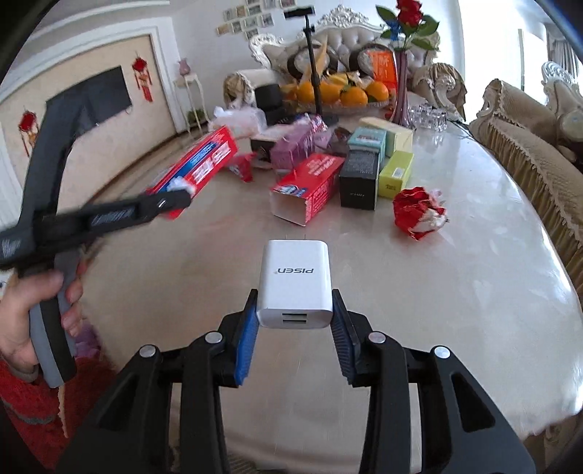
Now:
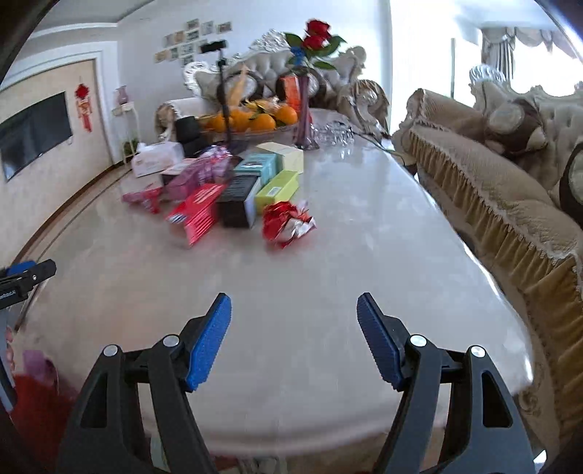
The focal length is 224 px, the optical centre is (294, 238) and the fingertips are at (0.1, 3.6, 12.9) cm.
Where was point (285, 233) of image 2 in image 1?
[423, 223]
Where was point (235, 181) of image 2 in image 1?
[353, 155]
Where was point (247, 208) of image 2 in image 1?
[375, 188]
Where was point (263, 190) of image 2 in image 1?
[386, 170]
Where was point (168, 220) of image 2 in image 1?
[280, 191]
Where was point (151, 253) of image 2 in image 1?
[248, 227]
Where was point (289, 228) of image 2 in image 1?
[428, 218]
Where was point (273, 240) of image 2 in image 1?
[409, 230]
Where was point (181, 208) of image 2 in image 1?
[289, 179]
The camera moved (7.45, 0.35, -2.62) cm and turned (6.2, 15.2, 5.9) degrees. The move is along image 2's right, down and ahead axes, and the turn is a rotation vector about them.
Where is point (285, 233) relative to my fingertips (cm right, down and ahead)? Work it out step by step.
Same point in image 1: (423, 223)
Lens distortion: too large to triangulate
Depth by eye ≈ 22.7 cm
Right of the camera = (x - centre x) × depth / focal length = (285 - 294) × 22.7 / 224 = -0.9 cm
Down from the camera = (y - centre y) × depth / focal length = (233 - 238) × 22.7 / 224 = -0.5 cm
From the fingertips = (right, down, depth) - fingertips = (-0.9, -0.5, 22.7) - (0.1, 3.6, 12.9) = (-1.0, -4.1, 9.8) cm
Is that point where the fingertips would close? no
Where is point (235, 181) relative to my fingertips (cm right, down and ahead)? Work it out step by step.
Same point in image 1: (353, 155)
Lens distortion: too large to triangulate
Depth by eye ≈ 29.2 cm
Right of the camera ≈ -8.1 cm
Down from the camera ≈ -7.8 cm
From the fingertips = (right, down, depth) - fingertips = (-8.1, -7.8, 29.2) - (0.1, 3.6, 12.9) = (-8.2, -11.4, 16.3) cm
Is that point where the fingertips would close? no
